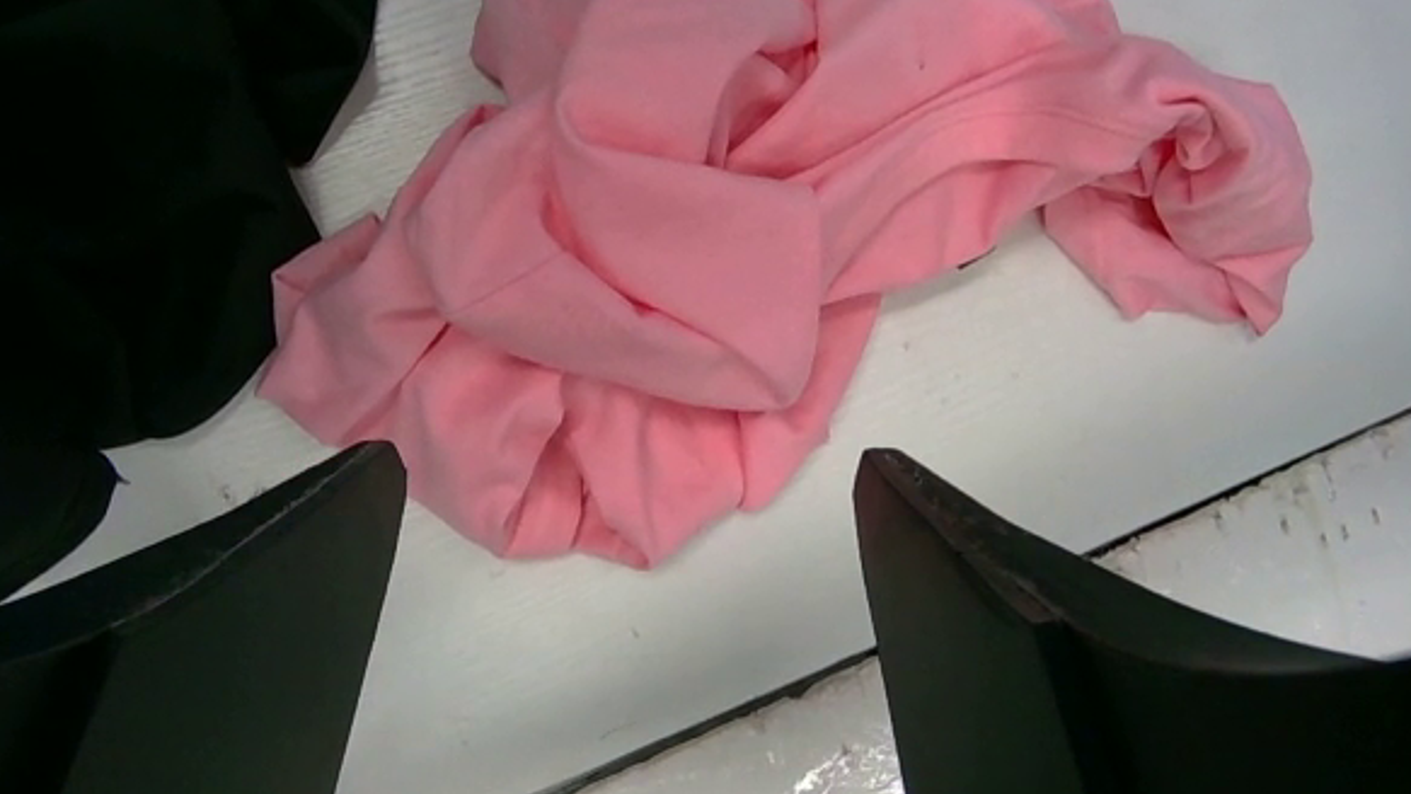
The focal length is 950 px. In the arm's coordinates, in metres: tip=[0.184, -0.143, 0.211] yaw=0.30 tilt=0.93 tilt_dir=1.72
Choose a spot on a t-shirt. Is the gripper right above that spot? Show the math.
T-shirt: at (88, 124)
Spot straight below the gripper: (543, 425)
Offset right in the picture ≈ -0.139 m
Offset up in the picture ≈ 0.090 m
Picture right, in the arm's axes = (cos(yaw), sin(yaw)) = (cos(0.30), sin(0.30)) = (0.955, 0.296)
Picture up, in the arm's axes = (-sin(yaw), cos(yaw)) = (-0.296, 0.955)
Move = offset right × picture right + offset up × picture up = -0.139 × (0.955, 0.296) + 0.090 × (-0.296, 0.955) = (-0.159, 0.045) m
Goal = tip + move = (0.184, -0.143) + (-0.159, 0.045) = (0.025, -0.098) m
Distance to move = √((-0.159)² + 0.045²) = 0.165 m
Lined up (within 0.02 m)? 0.165 ≥ 0.02, so no
